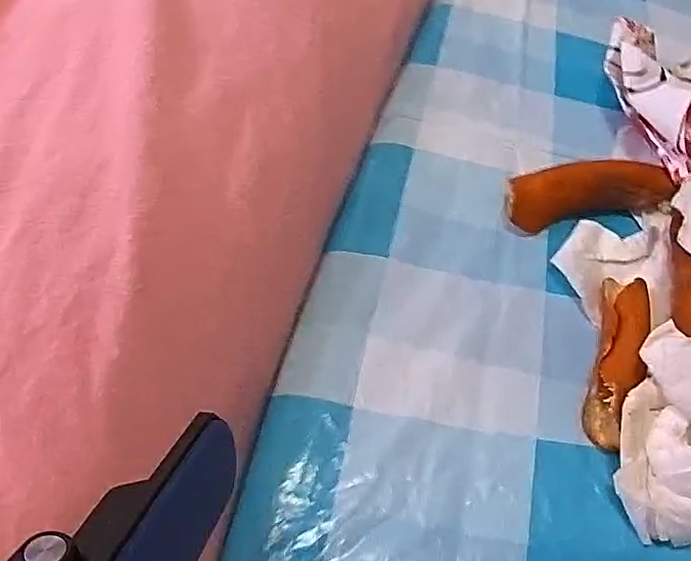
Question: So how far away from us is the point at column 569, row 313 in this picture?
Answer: ~210 millimeters.

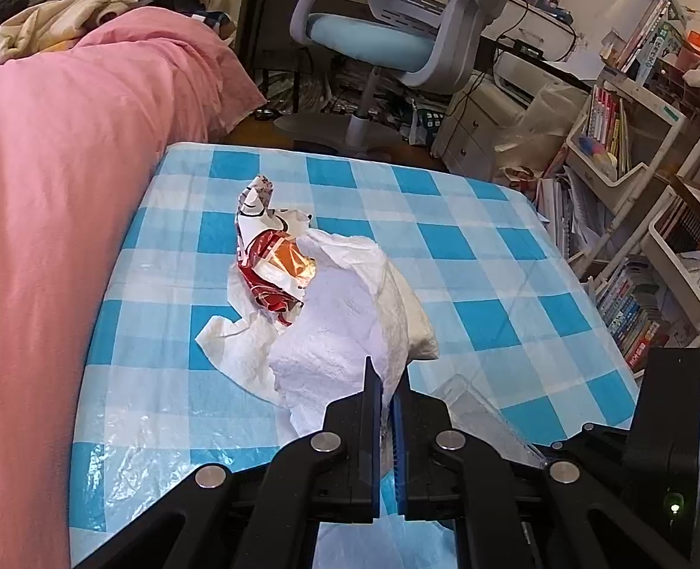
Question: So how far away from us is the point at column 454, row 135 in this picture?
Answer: ~1324 millimeters.

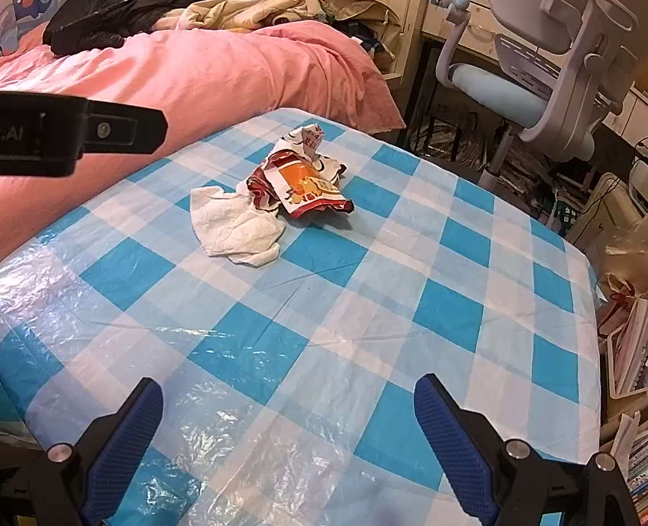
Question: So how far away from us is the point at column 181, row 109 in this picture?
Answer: ~370 millimeters.

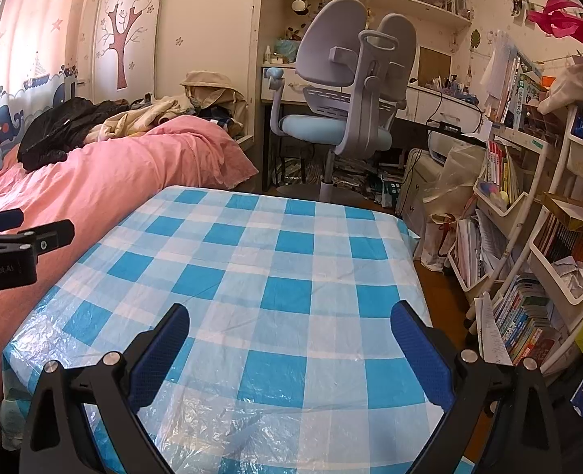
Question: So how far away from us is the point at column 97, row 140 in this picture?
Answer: ~706 millimeters.

